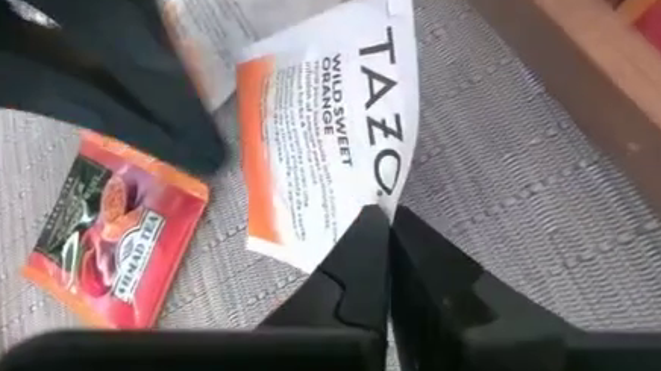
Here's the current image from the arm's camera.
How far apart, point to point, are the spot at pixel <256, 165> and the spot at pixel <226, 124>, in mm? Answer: 43 millimeters
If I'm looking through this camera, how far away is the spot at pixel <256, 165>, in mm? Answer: 139 millimeters
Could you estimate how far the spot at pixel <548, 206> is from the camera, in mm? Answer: 120 millimeters
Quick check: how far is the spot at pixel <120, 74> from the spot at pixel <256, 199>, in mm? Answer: 51 millimeters
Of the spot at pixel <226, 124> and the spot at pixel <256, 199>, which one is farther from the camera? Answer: the spot at pixel <226, 124>
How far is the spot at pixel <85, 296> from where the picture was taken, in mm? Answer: 191 millimeters
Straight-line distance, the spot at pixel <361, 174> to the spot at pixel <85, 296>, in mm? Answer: 135 millimeters
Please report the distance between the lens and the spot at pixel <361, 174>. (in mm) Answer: 111 millimeters
